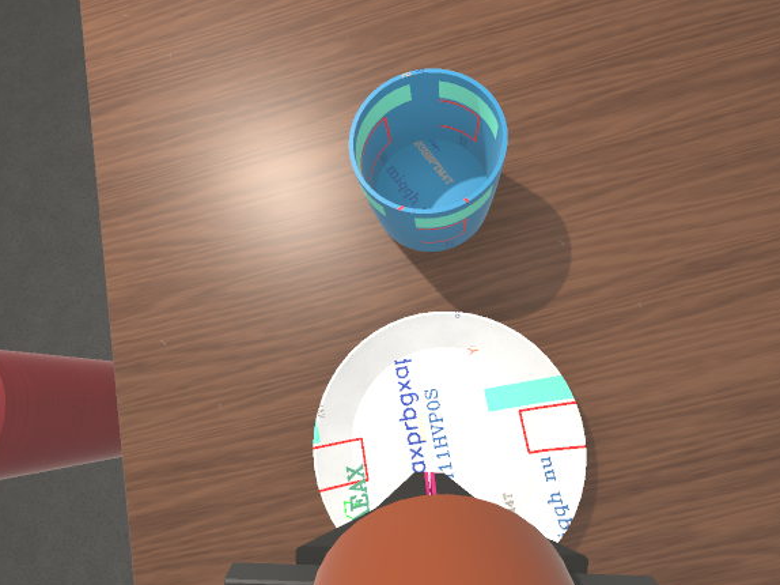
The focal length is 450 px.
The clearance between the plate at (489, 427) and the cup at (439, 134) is 40 millimetres.
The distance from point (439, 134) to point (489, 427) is 183 millimetres.
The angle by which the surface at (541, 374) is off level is 30°.
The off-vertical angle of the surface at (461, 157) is 89°.
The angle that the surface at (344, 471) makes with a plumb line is 62°.
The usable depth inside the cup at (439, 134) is 60 millimetres.
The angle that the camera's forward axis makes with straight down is 15°.
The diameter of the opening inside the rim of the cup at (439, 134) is 76 millimetres.
